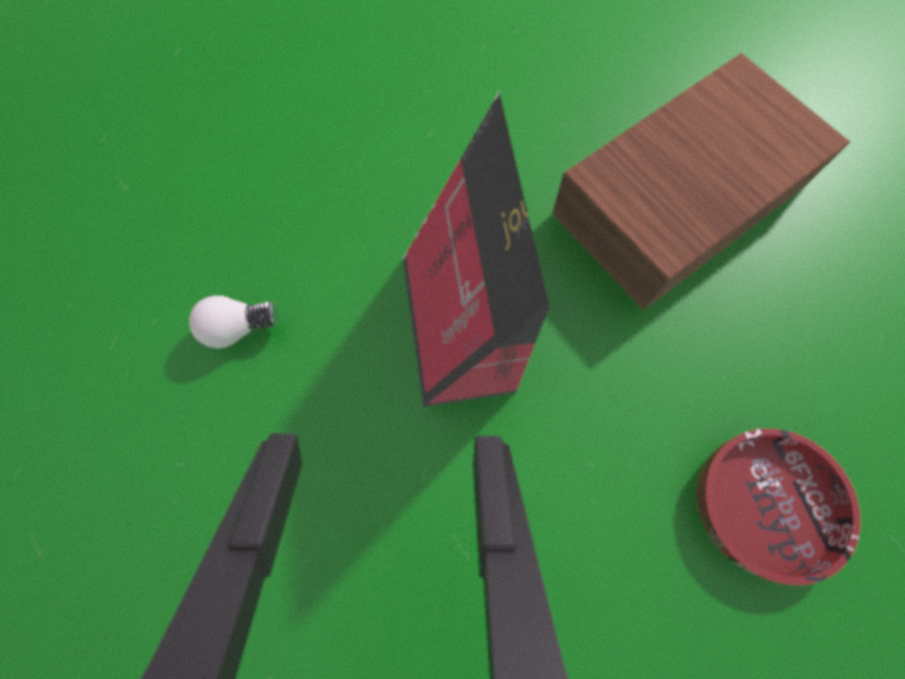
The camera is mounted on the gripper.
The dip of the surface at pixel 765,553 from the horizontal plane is 0 degrees.
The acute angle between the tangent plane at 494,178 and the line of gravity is 23 degrees.
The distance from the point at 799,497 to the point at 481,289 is 16 cm.
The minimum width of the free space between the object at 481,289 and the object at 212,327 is 6 cm.
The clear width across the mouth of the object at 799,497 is 5 cm.
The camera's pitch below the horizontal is 71 degrees.
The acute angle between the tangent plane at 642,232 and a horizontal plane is 0 degrees.
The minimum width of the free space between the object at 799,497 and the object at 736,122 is 7 cm.
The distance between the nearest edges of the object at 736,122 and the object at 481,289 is 4 cm.
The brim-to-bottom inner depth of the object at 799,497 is 1 cm.
